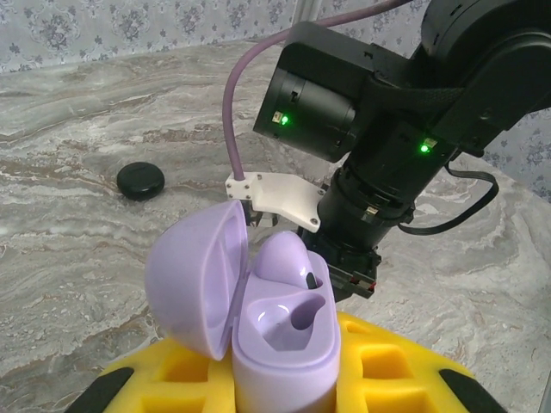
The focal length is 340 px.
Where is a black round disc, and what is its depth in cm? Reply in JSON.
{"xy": [140, 181], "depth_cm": 36.0}
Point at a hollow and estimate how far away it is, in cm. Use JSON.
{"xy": [288, 318], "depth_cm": 7.0}
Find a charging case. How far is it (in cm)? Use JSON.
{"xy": [284, 344], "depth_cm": 6.6}
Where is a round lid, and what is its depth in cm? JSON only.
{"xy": [194, 275], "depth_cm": 5.6}
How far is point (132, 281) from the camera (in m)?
0.304
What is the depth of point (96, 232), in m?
0.328
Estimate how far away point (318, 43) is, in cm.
18.3
